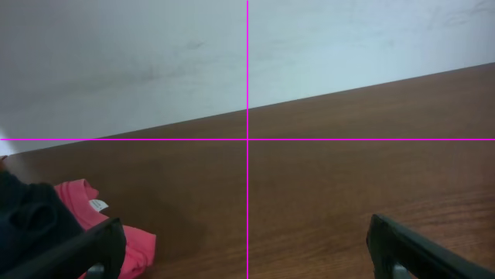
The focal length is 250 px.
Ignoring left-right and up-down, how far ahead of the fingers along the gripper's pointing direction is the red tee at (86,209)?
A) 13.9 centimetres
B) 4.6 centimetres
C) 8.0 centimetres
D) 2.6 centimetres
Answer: A
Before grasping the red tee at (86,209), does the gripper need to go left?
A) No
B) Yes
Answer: B
